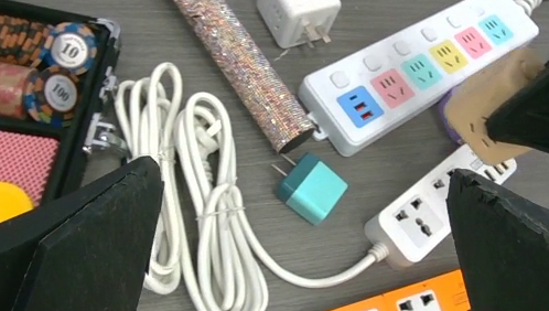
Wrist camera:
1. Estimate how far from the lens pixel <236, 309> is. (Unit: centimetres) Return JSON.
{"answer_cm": 34.2}
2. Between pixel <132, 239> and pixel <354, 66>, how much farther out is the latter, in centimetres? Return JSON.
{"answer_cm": 30.5}
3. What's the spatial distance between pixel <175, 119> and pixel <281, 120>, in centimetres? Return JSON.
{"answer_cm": 8.4}
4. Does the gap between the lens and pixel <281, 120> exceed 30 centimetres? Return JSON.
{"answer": true}
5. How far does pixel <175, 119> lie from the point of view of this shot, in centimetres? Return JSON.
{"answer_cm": 37.5}
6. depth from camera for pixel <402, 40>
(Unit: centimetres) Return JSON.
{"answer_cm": 46.3}
